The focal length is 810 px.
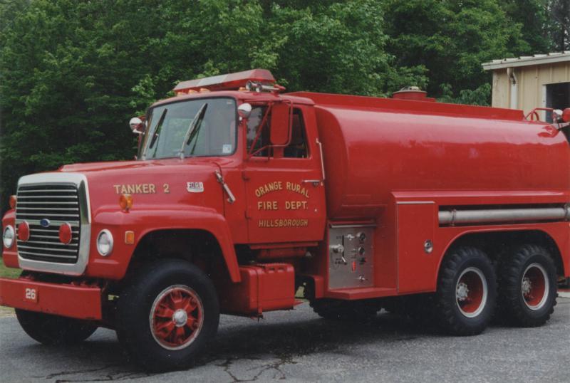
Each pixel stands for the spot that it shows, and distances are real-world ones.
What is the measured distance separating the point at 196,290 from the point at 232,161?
55.5 inches

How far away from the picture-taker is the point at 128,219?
7262 millimetres

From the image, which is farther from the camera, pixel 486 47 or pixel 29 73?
pixel 486 47

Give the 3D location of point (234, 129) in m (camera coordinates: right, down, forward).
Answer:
(-0.53, -0.64, 8.45)

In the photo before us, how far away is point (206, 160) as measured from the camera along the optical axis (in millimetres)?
8375

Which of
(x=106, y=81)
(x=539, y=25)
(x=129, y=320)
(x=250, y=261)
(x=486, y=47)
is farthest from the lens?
(x=539, y=25)

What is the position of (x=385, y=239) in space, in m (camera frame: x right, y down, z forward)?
(1.18, 0.56, 9.52)

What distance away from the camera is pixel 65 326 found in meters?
8.96

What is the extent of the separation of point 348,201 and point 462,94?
25620 mm

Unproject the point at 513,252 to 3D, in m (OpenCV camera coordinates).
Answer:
(3.10, 0.83, 11.04)

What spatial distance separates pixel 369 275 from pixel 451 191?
159 cm

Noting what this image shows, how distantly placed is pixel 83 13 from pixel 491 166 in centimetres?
2322

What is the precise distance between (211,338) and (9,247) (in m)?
2.45

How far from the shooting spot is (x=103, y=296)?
7590 millimetres

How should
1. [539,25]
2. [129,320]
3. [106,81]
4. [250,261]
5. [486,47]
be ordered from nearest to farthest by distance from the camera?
[129,320] < [250,261] < [106,81] < [486,47] < [539,25]

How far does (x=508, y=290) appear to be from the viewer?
35.4 ft

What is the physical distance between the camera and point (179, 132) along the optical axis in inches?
346

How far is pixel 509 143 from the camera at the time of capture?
36.1 feet

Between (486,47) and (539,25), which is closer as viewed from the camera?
(486,47)

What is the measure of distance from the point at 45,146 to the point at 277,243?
71.6 ft

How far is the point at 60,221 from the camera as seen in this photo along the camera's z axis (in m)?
7.66

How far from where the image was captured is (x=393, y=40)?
114 feet

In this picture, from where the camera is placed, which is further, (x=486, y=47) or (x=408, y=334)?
(x=486, y=47)
